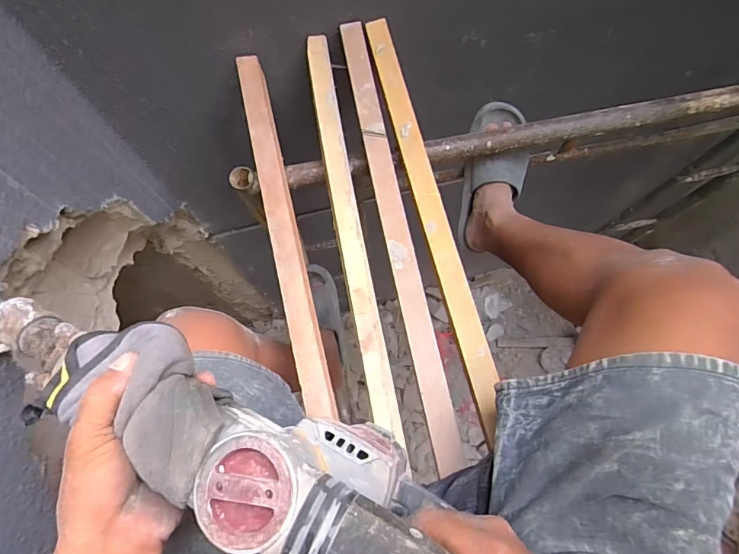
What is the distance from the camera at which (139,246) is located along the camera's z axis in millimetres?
1113

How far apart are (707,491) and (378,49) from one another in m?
0.754

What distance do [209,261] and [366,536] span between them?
153.2cm

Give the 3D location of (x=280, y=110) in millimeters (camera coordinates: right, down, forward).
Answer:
(-179, -337, 879)

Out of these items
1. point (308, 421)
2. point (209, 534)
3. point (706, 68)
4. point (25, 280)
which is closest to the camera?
point (209, 534)

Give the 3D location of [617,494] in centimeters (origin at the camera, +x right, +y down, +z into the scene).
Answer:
(20.2, 17.8, 35.4)

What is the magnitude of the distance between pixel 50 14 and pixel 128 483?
0.711m

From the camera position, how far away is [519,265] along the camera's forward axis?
0.695 m

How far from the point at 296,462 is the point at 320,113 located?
59.5cm

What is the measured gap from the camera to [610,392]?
382 mm

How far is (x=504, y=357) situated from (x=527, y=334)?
18.4 cm

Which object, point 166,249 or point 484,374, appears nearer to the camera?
point 484,374

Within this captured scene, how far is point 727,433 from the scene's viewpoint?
1.161ft

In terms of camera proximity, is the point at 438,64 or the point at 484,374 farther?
the point at 438,64

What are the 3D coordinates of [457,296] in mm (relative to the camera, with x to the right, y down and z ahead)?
(125, 28, 614)

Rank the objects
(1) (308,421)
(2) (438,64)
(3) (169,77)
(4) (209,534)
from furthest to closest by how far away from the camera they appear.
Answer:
(2) (438,64) → (3) (169,77) → (1) (308,421) → (4) (209,534)

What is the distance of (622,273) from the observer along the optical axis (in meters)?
0.451

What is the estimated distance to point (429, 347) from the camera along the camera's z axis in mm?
598

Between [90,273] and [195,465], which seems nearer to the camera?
[195,465]

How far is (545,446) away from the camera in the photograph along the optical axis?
0.402 metres

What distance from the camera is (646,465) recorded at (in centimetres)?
35.3

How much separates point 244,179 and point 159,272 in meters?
0.938

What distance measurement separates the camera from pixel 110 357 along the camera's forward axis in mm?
328
